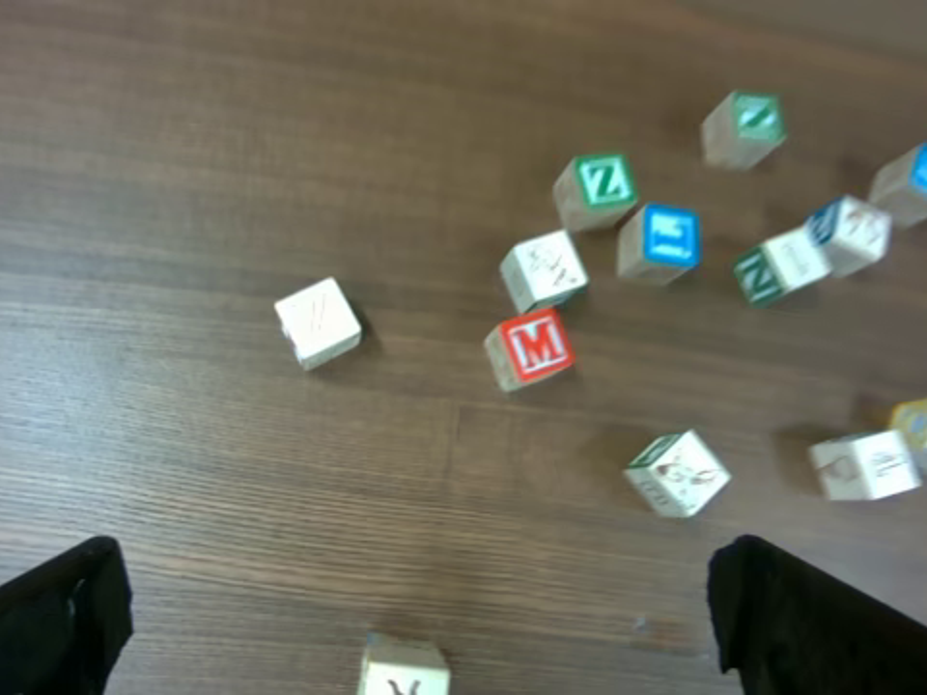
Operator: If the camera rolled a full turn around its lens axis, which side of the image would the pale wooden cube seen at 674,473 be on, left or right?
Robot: right
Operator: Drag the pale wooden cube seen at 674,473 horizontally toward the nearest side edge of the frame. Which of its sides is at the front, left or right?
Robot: right
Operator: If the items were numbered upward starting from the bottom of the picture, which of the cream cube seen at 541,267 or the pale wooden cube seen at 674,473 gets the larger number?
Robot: the cream cube
